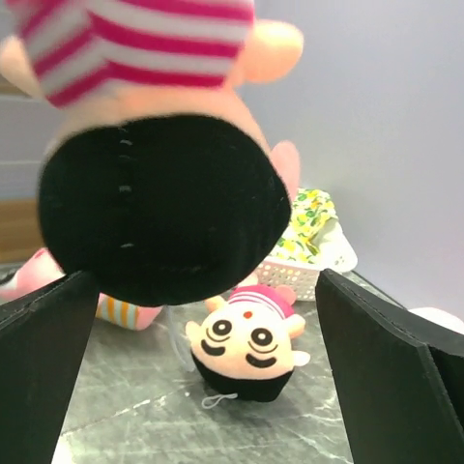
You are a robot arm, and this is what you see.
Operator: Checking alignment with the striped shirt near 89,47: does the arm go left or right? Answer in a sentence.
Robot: Aligning the TCP with the striped shirt near 89,47 requires a shift to the left.
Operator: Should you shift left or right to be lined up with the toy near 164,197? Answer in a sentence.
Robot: Relative to the gripper, the toy near 164,197 is on the left.
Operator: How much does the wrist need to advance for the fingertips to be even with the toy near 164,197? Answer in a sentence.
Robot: Moving straight along its axis, the tool tip reaches the level of the toy near 164,197 after 0.009 metres.
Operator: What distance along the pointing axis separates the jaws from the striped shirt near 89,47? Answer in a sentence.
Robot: The fingertips would draw even with the striped shirt near 89,47 after a forward move of 0.043 metres.
